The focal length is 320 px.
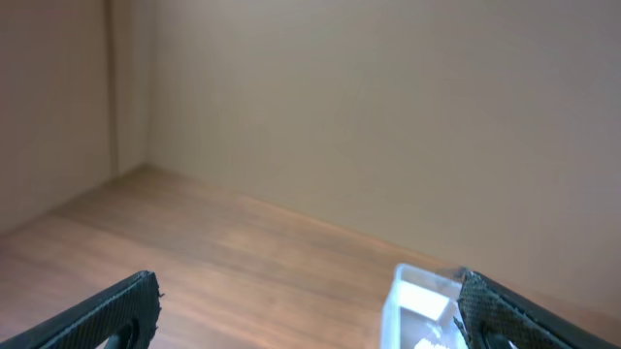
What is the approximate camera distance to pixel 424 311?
1.915 feet

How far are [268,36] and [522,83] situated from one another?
0.508 meters

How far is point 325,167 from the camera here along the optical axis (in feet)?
2.449

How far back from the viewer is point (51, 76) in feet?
1.742

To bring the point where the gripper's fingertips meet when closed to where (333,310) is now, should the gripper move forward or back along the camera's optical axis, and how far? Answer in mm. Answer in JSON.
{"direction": "forward", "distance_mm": 469}

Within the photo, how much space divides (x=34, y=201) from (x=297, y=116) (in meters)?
0.530

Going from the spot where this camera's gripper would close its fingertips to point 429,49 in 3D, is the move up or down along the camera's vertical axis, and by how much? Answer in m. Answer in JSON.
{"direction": "up", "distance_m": 0.276}

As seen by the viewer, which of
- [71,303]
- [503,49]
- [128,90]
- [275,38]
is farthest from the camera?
[128,90]

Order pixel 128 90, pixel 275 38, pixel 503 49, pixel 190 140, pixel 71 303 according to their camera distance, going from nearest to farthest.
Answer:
pixel 71 303
pixel 503 49
pixel 275 38
pixel 128 90
pixel 190 140

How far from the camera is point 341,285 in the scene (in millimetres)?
627

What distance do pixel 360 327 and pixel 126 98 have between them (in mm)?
687

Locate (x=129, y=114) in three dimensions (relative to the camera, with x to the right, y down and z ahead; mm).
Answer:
(-428, -143, 734)

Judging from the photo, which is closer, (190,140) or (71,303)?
(71,303)

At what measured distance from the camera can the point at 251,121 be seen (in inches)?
29.18

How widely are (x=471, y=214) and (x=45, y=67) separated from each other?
2.859 ft

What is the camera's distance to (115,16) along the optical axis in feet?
2.008

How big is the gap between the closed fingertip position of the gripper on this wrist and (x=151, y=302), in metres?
0.046

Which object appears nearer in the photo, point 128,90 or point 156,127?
point 128,90

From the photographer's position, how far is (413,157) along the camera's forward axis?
2.267 feet

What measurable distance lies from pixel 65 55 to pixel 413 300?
2.493 ft

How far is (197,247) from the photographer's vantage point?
621 millimetres

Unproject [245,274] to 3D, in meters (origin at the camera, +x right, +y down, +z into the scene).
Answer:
(-0.124, 0.187, 0.591)

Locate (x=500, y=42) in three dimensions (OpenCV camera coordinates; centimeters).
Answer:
(34.5, -24.5, 57.3)

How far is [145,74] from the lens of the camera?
73.9cm

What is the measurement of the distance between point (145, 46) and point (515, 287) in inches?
41.10

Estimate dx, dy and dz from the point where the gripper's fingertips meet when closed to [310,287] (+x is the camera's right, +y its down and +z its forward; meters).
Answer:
(-0.003, 0.180, 0.507)

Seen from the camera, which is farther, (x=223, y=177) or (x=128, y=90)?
(x=223, y=177)
